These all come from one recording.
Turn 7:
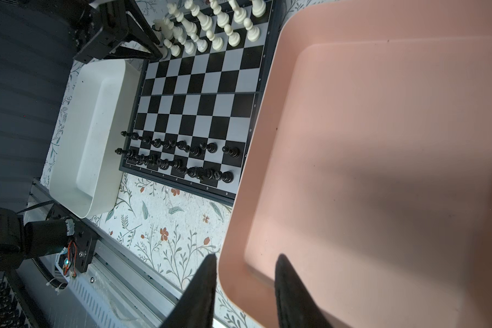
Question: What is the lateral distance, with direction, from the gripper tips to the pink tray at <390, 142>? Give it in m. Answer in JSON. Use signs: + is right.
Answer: {"right_m": 0.129}

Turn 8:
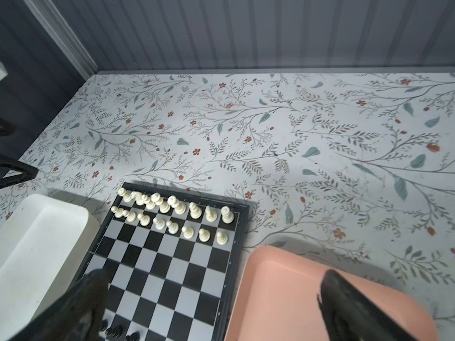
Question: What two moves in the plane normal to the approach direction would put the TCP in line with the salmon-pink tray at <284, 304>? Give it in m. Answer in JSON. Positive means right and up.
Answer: {"right_m": 0.090, "up_m": -0.190}

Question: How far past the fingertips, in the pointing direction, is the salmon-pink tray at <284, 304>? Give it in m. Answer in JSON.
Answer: {"value_m": 0.104}

